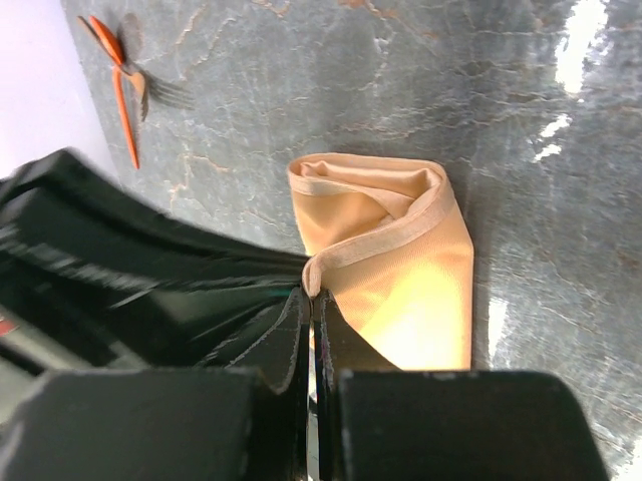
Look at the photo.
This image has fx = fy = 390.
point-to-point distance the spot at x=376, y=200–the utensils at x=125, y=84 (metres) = 0.344
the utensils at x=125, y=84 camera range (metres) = 0.384
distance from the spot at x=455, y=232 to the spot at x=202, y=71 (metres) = 0.210
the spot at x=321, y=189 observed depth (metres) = 0.166
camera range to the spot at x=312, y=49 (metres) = 0.178
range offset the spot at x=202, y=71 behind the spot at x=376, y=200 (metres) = 0.111
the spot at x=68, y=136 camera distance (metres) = 0.584
